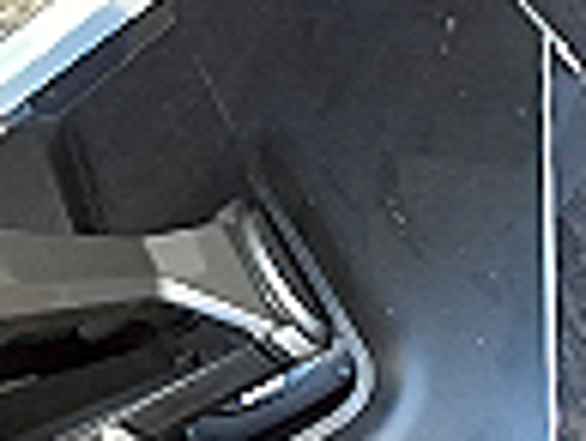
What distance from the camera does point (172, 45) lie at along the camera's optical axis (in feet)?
1.835

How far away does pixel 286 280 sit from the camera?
0.352 meters

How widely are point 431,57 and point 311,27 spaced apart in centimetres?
10.6

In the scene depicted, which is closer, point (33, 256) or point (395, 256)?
point (33, 256)

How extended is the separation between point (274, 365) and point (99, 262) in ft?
0.561

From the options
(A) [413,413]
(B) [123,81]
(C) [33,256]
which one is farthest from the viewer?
(B) [123,81]

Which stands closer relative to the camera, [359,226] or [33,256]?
[33,256]

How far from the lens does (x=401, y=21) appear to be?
432mm

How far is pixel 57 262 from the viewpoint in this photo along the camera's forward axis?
0.662ft

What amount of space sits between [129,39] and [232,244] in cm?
62.1

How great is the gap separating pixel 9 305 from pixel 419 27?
36.7 cm

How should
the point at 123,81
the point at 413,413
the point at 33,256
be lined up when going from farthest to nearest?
the point at 123,81 → the point at 413,413 → the point at 33,256

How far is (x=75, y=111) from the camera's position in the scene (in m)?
0.592

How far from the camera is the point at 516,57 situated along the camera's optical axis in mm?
399

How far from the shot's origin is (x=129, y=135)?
54.9cm

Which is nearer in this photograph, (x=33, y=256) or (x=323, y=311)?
(x=33, y=256)

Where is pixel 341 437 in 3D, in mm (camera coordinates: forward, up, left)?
(388, -160, -35)

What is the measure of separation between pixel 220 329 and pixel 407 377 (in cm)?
16.0

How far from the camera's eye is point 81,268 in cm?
21.4

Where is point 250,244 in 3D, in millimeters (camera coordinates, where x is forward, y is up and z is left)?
(345, -16, 28)

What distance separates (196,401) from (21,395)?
0.715 ft

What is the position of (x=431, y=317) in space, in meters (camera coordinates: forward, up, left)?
(0.386, -0.069, -0.099)

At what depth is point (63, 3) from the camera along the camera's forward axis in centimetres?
77.4
